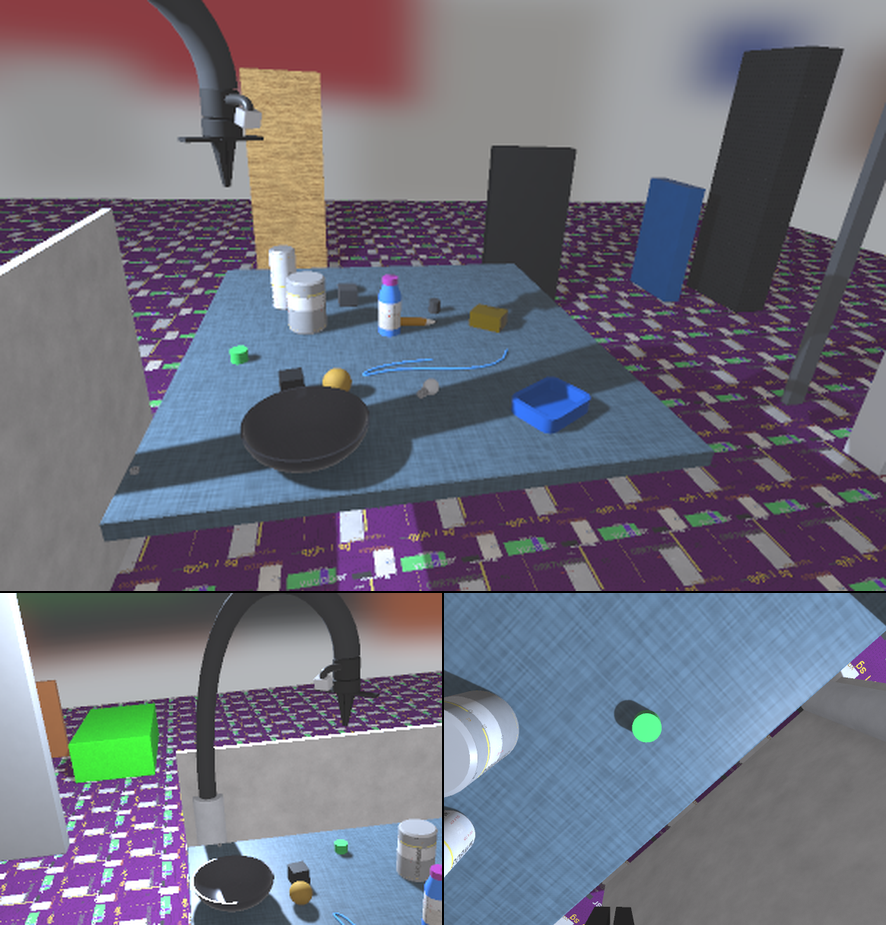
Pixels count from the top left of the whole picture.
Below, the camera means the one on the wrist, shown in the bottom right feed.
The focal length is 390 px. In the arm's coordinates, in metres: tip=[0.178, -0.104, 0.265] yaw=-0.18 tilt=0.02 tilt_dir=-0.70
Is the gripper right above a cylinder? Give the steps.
Cylinder: at (646, 726)
Going straight down, the gripper lands at: (636, 724)
Gap right in the image ≈ 0.010 m
Gap up in the image ≈ -0.002 m
Image right, in the arm's axes = (cos(yaw), sin(yaw)) = (cos(-0.18), sin(-0.18)) = (0.984, -0.179)
Image up, in the arm's axes = (-sin(yaw), cos(yaw)) = (0.179, 0.984)
Move = gap right × image right + gap up × image up = 0.010 × (0.984, -0.179) + (-0.002) × (0.179, 0.984) = (0.009, -0.004) m
Target = tip + move = (0.178, -0.104) + (0.009, -0.004) = (0.187, -0.108) m
Length of the move = √(0.009² + (-0.004)²) = 0.010 m
Lined up (within 0.02 m)? 0.010 < 0.02, so yes
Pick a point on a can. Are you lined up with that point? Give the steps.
Can: at (447, 741)
Going straight down, the gripper lands at: (636, 724)
Gap right in the image ≈ -0.140 m
Gap up in the image ≈ 0.001 m
Image right, in the arm's axes = (cos(yaw), sin(yaw)) = (cos(-0.18), sin(-0.18)) = (0.984, -0.179)
Image up, in the arm's axes = (-sin(yaw), cos(yaw)) = (0.179, 0.984)
Move = gap right × image right + gap up × image up = -0.140 × (0.984, -0.179) + 0.001 × (0.179, 0.984) = (-0.138, 0.026) m
Target = tip + move = (0.178, -0.104) + (-0.138, 0.026) = (0.040, -0.078) m
Length of the move = √((-0.138)² + 0.026²) = 0.140 m
Lined up (within 0.02 m)? 0.140 ≥ 0.02, so no
